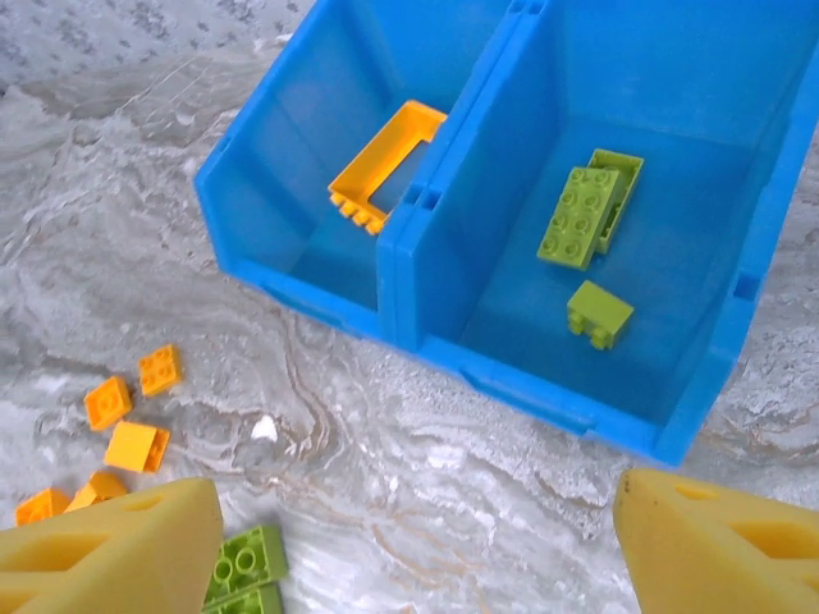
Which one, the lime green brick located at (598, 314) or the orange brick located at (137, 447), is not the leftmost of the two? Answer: The lime green brick
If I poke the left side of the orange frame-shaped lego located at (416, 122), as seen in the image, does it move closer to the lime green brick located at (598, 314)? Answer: Yes
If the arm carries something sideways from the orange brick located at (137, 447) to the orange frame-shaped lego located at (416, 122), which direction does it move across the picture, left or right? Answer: Right
